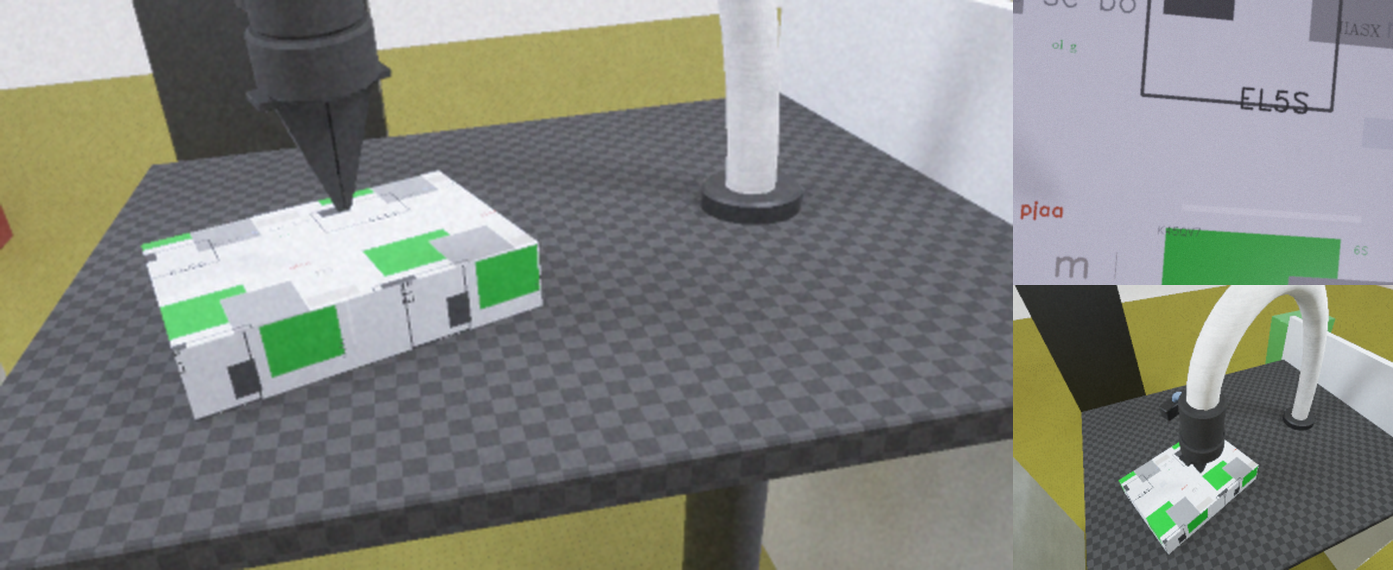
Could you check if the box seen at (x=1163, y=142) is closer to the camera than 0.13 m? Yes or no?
No.
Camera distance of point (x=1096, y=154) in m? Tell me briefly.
Depth: 0.169 m.
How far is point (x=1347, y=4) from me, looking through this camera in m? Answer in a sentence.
The camera is 0.180 m from point (x=1347, y=4).
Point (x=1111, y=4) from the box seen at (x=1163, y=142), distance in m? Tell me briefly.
~0.053 m
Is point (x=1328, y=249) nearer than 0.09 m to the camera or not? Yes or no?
No.
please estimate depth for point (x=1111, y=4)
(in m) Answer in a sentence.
That's 0.168 m.
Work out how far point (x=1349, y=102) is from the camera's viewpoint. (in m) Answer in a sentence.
Its depth is about 0.180 m.
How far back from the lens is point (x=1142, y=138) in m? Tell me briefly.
Maybe 0.171 m.
